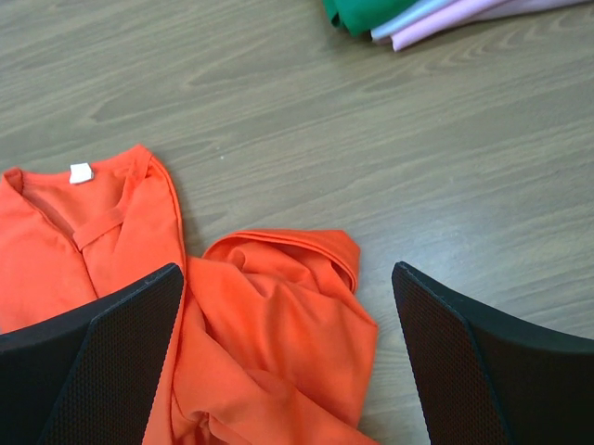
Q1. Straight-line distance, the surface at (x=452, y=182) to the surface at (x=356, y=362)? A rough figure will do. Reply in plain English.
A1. Around 16 cm, point to point.

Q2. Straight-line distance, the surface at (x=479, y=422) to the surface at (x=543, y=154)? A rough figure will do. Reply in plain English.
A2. Around 27 cm, point to point.

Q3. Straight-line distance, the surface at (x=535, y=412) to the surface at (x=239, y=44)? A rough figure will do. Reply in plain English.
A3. Around 38 cm, point to point.

